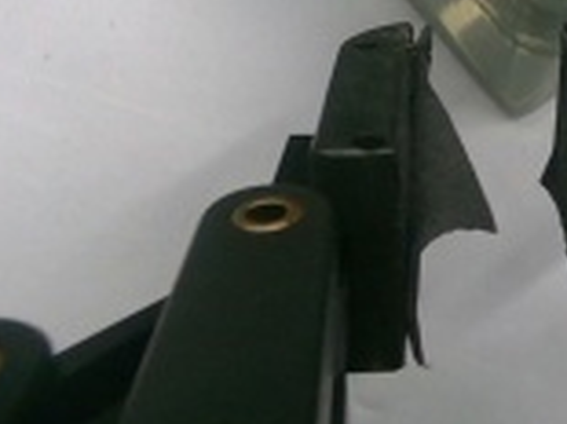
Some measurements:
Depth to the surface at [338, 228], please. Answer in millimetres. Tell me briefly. Somewhere near 77 mm.
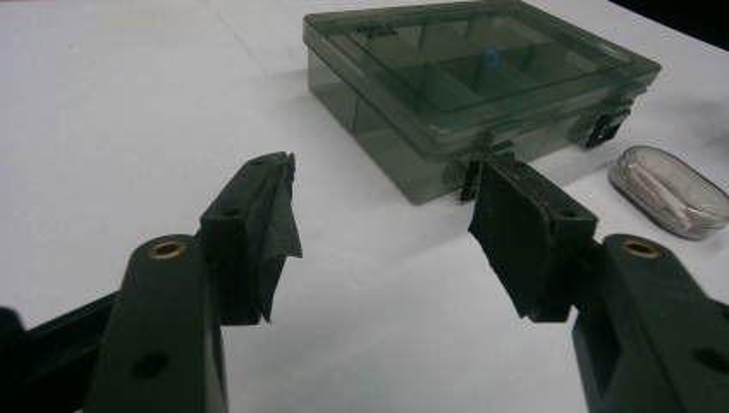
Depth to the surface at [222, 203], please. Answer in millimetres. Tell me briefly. Somewhere near 82 mm.
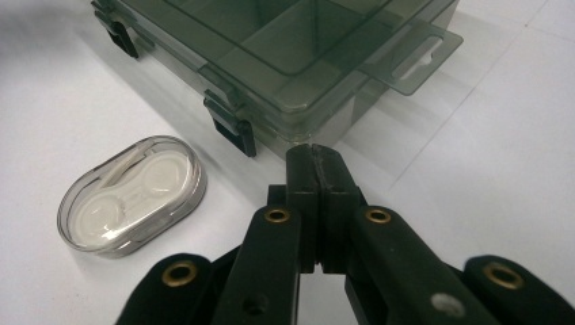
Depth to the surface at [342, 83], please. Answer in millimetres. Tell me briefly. Somewhere near 111 mm.
